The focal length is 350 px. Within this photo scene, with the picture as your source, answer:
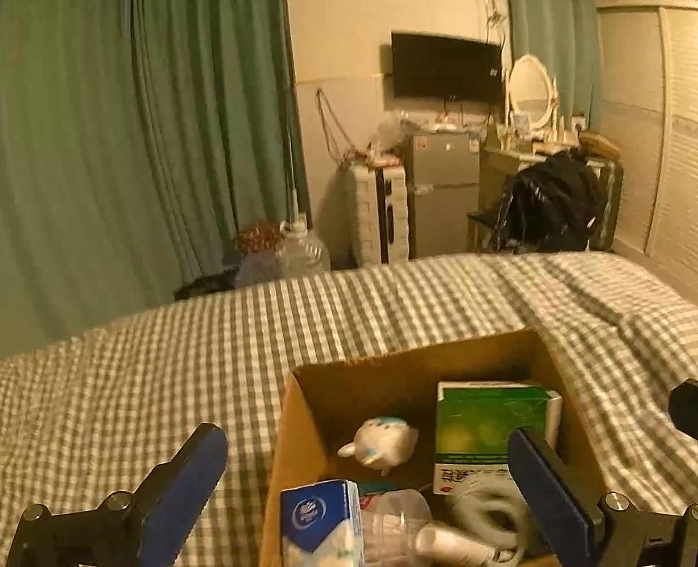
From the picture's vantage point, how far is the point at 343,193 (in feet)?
6.984

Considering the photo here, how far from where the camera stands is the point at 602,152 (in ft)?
6.017

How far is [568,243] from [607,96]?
1.896m

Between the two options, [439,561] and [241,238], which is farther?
[241,238]

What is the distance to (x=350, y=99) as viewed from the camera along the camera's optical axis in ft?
6.195

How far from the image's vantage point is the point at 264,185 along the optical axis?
7.050ft

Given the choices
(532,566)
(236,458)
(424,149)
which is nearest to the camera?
(532,566)

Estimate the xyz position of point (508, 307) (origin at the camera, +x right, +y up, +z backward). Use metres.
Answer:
(0.224, -0.029, -0.456)

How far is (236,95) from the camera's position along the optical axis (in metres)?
1.838

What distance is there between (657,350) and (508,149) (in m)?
1.918

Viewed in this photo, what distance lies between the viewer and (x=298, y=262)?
156.6 centimetres

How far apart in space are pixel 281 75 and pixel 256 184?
0.721m

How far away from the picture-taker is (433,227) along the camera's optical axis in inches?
74.84

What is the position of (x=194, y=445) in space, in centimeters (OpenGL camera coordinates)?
(-4.6, -4.6, -8.8)

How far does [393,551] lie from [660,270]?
8.733 ft

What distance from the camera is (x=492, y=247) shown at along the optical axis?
125.9 centimetres

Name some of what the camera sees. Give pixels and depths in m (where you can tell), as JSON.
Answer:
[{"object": "coiled white cable", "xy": [488, 509]}, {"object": "small fridge", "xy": [443, 190], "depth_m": 1.821}, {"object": "checked bed", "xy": [124, 395], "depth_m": 0.395}, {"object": "green carton", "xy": [488, 423], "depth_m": 0.207}, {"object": "clear plastic jar", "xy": [397, 532]}, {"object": "white plush toy", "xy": [383, 443], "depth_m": 0.262}]

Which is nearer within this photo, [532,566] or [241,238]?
[532,566]
